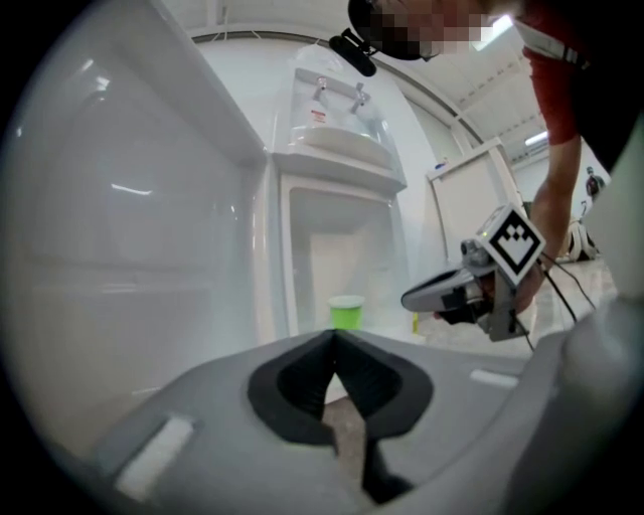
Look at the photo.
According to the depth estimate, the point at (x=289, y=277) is 22.1 cm from the camera.
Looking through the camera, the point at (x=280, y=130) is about 20.9 cm away.
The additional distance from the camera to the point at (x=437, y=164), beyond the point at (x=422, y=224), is 22.6 cm.
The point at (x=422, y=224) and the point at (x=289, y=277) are 84.6 cm apart.
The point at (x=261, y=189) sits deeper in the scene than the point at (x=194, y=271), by 8.1 cm.
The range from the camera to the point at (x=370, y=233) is 40.7 cm.
